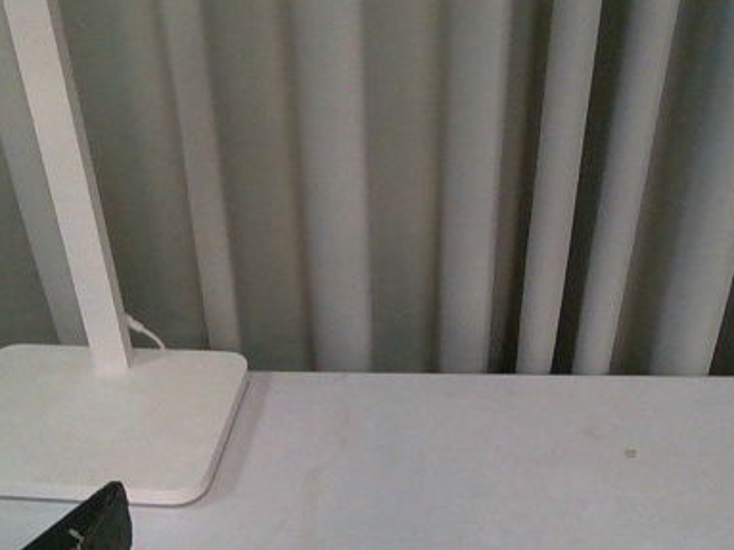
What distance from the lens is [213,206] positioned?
0.584 meters

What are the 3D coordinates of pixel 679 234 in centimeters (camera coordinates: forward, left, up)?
(56.8, -23.1, 2.9)

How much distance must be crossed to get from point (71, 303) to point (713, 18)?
516 mm

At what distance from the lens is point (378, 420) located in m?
0.551

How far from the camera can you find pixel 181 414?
52.6 centimetres

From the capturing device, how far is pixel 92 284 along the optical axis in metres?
0.529

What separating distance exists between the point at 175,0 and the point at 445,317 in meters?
0.309

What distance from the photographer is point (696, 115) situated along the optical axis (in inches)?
20.95

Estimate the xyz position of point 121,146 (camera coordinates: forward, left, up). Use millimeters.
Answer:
(595, 189, 98)

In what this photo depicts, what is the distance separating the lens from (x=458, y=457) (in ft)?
1.680

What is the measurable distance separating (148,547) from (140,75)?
33.6cm

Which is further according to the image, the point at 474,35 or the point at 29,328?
the point at 29,328

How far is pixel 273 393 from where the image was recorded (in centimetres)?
58.4

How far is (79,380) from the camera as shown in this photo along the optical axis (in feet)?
1.856

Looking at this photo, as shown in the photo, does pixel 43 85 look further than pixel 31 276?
No

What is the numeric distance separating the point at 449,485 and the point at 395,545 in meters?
0.064

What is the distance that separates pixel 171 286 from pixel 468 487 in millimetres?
311

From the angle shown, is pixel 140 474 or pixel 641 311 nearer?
pixel 140 474

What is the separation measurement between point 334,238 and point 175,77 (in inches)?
6.44

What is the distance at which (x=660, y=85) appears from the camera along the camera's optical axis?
1.677ft

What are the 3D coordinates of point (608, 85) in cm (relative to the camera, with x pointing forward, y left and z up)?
(53.6, -16.6, 13.0)
